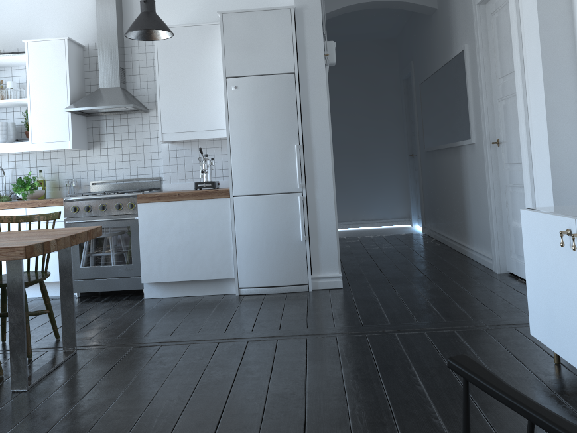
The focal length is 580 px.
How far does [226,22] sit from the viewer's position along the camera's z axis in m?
4.74

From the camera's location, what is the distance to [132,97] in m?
5.51

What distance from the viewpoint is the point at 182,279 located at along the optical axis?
4927mm

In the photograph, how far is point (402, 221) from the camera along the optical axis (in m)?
9.68

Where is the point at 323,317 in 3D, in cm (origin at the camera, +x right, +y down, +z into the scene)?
(23, 67, 401)

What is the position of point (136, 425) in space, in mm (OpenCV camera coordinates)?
(-617, 838, 2480)

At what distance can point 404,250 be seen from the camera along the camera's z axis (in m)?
6.81

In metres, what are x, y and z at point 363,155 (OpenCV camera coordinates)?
(1.23, -1.01, 9.63)

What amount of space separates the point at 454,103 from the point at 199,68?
2723 millimetres

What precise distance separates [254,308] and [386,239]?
3.89 metres

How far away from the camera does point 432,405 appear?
8.17 feet

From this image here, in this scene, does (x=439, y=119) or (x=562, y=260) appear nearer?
(x=562, y=260)

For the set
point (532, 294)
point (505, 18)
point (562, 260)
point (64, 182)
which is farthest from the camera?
point (64, 182)

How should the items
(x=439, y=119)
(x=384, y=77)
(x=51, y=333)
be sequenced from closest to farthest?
(x=51, y=333) < (x=439, y=119) < (x=384, y=77)

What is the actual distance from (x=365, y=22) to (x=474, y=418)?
22.8 ft

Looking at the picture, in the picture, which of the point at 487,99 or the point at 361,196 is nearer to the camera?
the point at 487,99

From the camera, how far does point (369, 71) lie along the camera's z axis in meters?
9.52

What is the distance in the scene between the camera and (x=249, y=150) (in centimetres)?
480

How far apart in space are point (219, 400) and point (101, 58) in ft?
12.8

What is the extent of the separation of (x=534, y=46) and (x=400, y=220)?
639cm

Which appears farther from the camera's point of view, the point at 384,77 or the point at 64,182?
the point at 384,77

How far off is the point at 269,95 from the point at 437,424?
10.2 feet

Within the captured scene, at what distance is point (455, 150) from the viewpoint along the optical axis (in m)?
6.30
